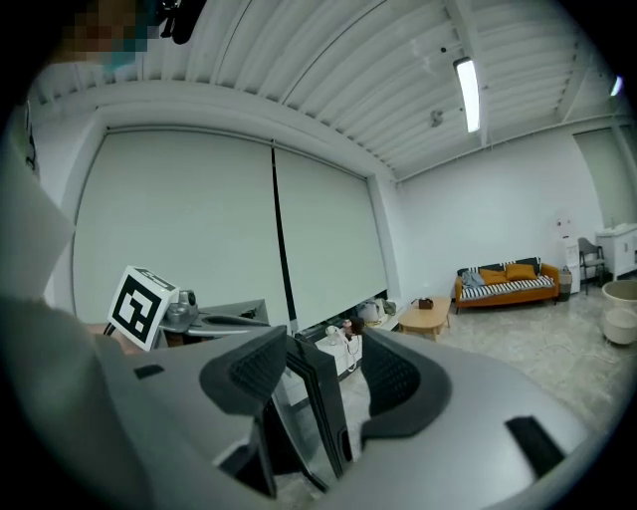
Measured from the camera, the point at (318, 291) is one hundred fifty-three centimetres away.
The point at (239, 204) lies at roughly one hundred seventeen centimetres from the camera.
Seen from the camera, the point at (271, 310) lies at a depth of one hundred twenty-two centimetres.
